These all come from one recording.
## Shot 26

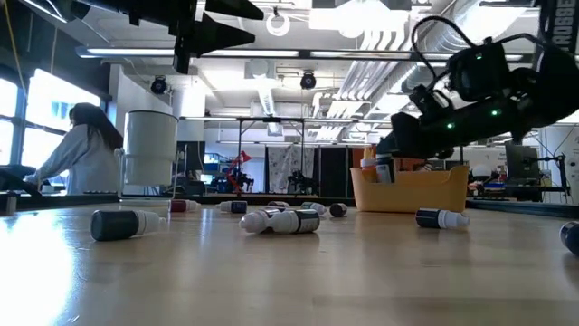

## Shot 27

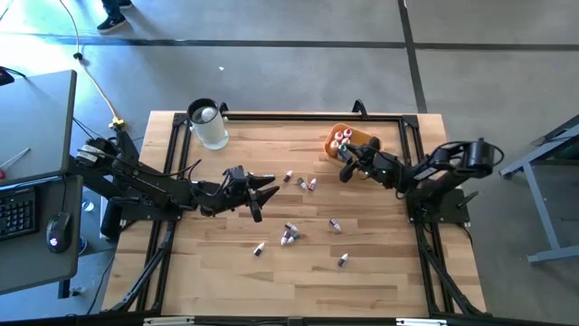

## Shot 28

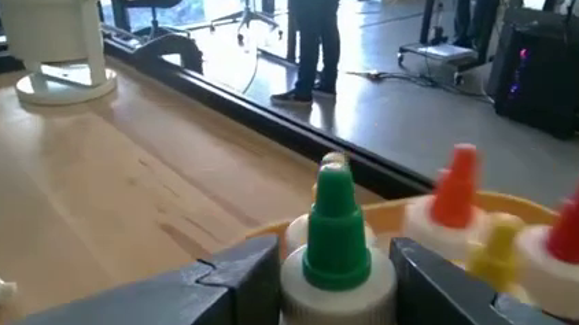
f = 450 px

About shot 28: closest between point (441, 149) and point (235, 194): point (235, 194)
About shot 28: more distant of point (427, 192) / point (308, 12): point (308, 12)
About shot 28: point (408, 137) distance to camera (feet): 7.9
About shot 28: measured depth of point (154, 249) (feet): 0.9
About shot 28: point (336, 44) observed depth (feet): 8.9
